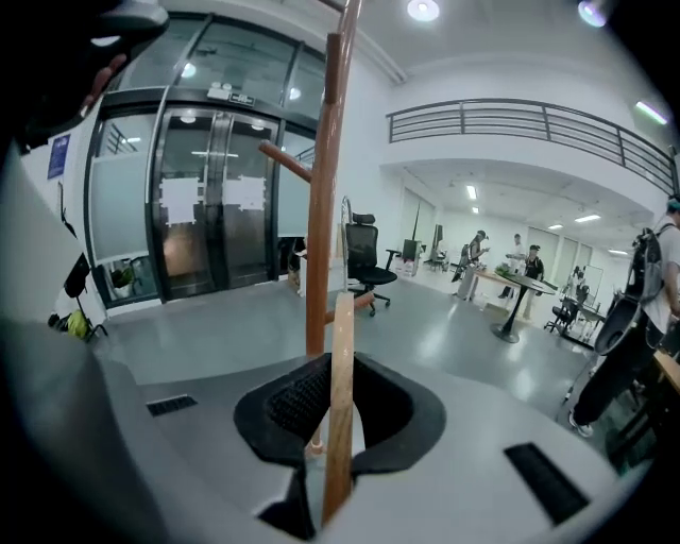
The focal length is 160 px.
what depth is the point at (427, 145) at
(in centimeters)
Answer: 248.7 centimeters or so.
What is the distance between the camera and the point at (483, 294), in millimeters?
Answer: Somewhere near 3449 millimeters.
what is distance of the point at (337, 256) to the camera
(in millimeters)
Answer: Approximately 3049 millimeters.
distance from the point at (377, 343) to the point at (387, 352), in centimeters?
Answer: I get 14.1 centimeters.
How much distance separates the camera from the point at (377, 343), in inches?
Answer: About 59.2 inches.
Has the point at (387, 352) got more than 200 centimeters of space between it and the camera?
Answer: No
